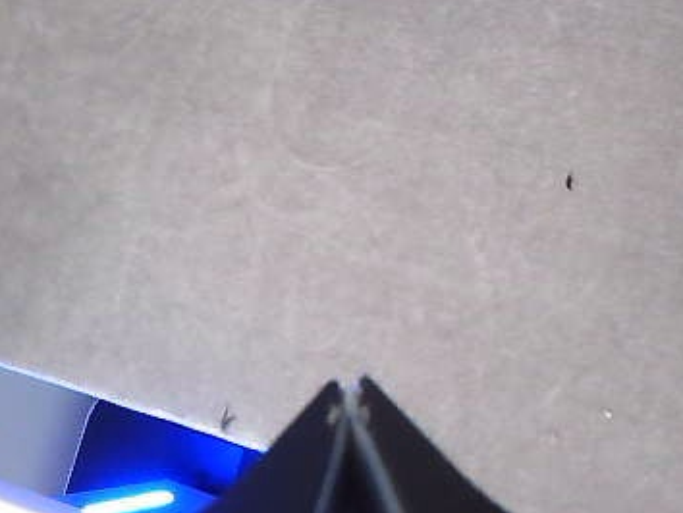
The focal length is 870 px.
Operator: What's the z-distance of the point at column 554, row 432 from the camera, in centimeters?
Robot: 32.2 cm
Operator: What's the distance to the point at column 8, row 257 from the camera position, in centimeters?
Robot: 38.0 cm
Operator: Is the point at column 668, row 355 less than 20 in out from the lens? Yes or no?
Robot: yes
